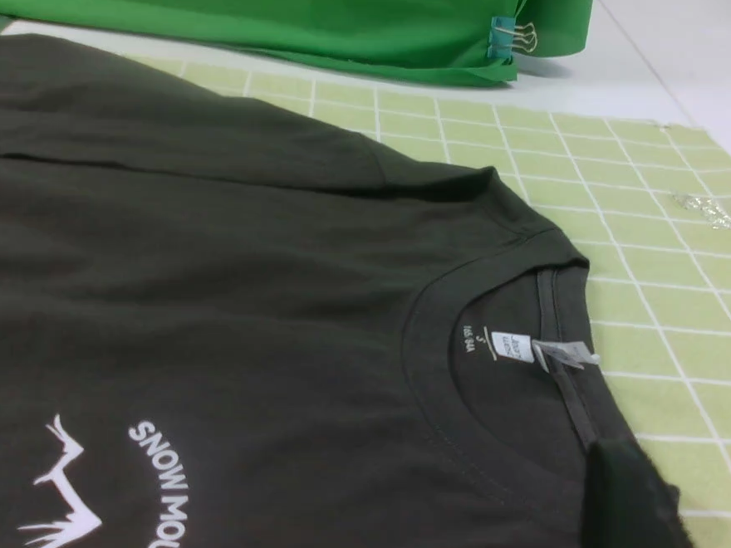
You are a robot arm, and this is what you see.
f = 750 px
Prompt: Estimate the distance from the camera to the binder clip at (512, 36). Report lengths in meters. Leave out the unit.
Response: 0.648

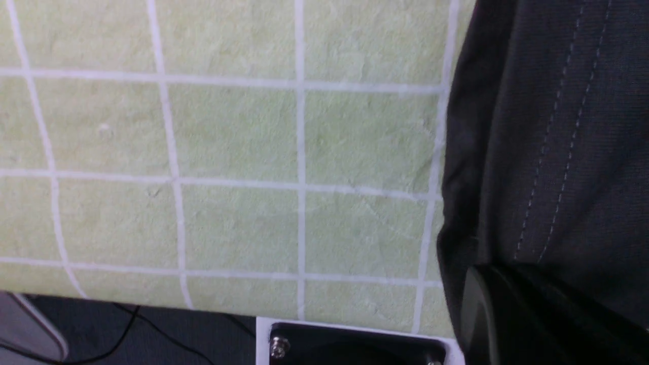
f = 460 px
Prompt: Estimate the distance from the camera to the spot at (285, 318). Report lengths in meters. Leave out the unit.
Response: 0.197

